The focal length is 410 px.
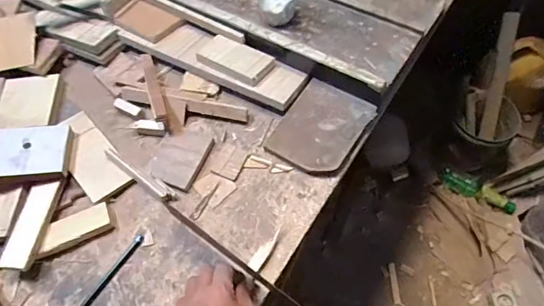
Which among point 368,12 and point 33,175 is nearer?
point 33,175

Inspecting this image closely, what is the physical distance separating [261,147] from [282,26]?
0.21m

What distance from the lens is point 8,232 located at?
0.53 meters

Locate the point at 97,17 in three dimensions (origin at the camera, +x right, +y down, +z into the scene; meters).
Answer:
(-0.298, -0.231, 0.697)

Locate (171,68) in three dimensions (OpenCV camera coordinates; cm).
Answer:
(-16.5, -13.8, 66.8)

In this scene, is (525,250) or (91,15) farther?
(525,250)

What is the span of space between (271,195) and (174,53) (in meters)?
0.28

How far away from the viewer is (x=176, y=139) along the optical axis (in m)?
0.59

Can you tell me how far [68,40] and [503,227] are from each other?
1156mm

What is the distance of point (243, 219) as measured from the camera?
53.9 cm

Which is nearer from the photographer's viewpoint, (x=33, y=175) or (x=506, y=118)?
(x=33, y=175)

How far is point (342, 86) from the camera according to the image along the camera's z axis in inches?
24.12

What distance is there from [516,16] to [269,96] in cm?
87.7

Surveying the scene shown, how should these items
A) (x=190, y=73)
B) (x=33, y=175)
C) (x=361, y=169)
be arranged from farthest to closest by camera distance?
(x=361, y=169)
(x=190, y=73)
(x=33, y=175)

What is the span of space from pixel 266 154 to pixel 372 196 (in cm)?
77.8

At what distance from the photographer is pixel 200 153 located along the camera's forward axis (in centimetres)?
58.0

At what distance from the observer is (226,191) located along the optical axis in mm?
558

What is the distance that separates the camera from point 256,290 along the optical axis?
0.49 meters

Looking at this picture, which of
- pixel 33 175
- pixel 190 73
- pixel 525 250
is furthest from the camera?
pixel 525 250

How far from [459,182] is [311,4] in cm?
82.2

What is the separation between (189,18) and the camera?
679 millimetres

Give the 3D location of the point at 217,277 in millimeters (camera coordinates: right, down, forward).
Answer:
(-59, 135, 444)

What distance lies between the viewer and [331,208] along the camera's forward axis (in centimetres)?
126.0
